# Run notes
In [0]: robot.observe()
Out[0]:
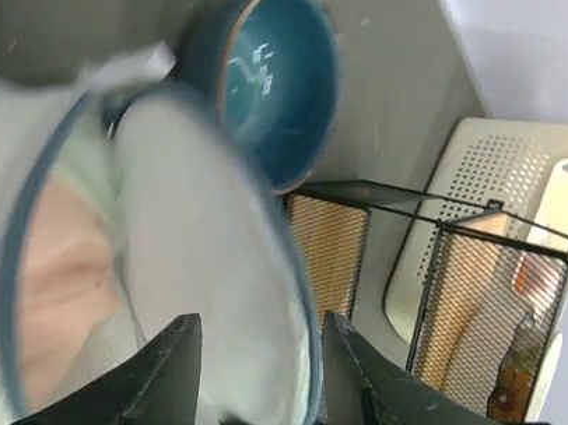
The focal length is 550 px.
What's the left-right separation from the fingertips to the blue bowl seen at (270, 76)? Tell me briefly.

Close to 0.3 inches right.

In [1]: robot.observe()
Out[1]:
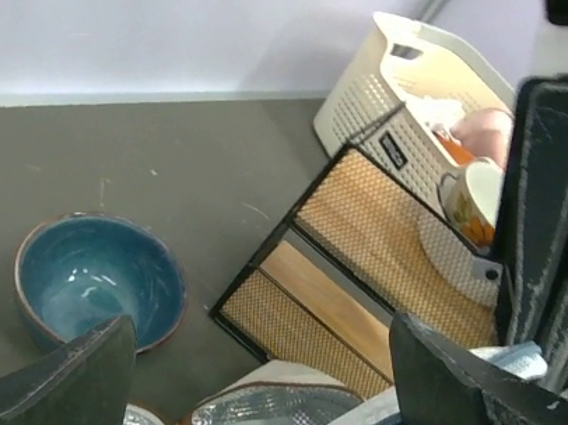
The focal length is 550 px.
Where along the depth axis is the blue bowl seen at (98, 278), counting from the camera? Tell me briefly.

Roughly 19.6 inches from the viewpoint.

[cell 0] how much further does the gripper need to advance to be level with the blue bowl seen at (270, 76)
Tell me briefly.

About 11.8 inches along the axis.

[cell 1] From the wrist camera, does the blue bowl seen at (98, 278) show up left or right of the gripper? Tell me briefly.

I'd say left.

